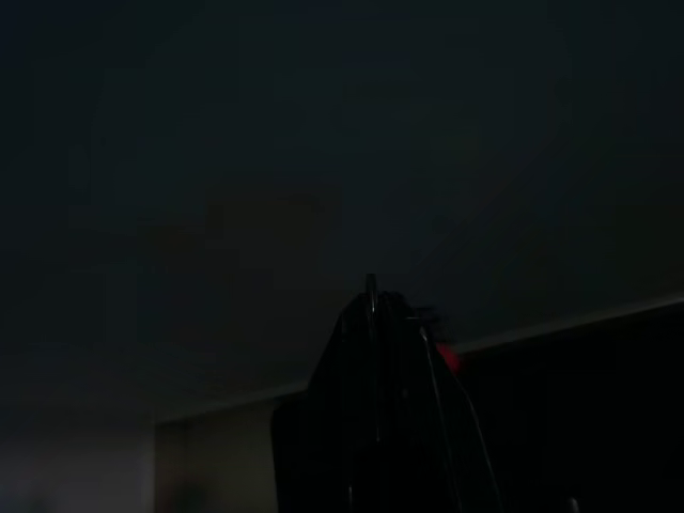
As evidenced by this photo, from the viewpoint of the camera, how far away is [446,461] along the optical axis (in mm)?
64
